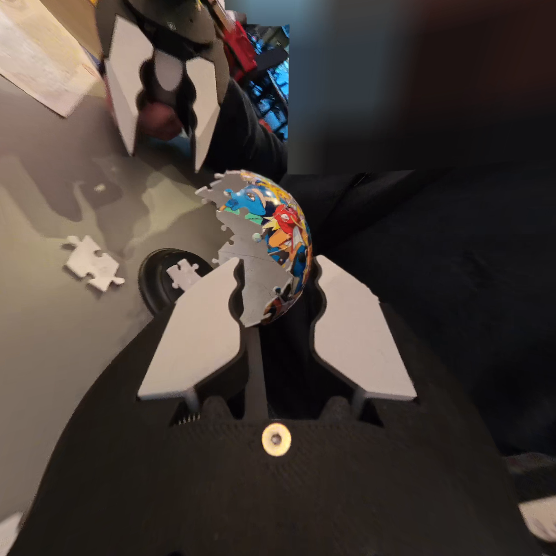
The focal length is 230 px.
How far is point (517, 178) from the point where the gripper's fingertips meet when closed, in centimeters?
22.1

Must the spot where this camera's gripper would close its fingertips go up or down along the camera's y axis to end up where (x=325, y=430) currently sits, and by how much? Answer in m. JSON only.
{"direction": "down", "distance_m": 0.043}

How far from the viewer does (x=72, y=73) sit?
0.231 meters

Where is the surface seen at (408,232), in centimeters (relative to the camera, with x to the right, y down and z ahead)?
(13.1, -4.5, 23.5)

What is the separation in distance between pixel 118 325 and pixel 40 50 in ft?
0.879

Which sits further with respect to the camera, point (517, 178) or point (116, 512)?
point (517, 178)

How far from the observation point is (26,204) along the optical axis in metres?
0.145

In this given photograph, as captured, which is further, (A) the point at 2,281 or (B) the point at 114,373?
(A) the point at 2,281

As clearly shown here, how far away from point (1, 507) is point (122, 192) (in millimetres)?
210

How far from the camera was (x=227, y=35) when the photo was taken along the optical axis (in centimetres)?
180.7

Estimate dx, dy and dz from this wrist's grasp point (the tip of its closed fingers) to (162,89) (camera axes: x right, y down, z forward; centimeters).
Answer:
(-10.9, -16.8, 7.8)

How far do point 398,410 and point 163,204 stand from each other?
10.59 inches

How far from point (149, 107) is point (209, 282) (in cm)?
23.5

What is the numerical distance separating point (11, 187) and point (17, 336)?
0.312 ft

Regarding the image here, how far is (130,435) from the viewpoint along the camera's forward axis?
5.3 centimetres

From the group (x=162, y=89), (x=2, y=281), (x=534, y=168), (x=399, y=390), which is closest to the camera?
(x=399, y=390)

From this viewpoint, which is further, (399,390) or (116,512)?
(399,390)

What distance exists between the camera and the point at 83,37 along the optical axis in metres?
0.273

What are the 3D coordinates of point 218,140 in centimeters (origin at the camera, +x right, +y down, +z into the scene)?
(-8.5, -19.6, 33.3)

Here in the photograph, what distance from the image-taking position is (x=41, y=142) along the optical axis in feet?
0.563

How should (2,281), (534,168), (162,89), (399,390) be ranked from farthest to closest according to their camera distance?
(162,89)
(534,168)
(2,281)
(399,390)

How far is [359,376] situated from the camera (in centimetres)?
6.5

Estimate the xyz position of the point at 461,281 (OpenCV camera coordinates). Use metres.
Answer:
(0.159, 0.003, 0.202)

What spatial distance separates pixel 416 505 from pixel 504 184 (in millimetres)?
263

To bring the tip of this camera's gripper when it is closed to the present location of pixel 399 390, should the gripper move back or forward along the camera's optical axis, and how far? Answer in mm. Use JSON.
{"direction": "back", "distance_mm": 81}

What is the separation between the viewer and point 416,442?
0.170ft

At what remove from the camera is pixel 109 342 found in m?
0.147
